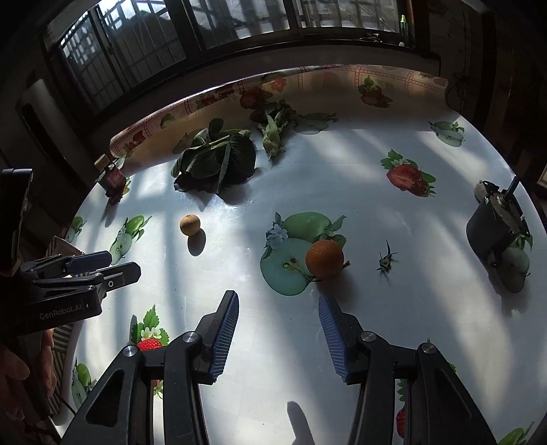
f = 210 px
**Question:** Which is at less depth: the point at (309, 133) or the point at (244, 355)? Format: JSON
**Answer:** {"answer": "point at (244, 355)"}

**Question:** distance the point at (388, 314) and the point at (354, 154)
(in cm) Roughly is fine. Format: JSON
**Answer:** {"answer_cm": 21}

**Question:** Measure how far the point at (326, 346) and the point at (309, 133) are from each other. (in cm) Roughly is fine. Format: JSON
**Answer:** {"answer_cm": 30}

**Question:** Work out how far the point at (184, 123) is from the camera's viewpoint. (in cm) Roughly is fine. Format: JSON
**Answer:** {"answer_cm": 41}

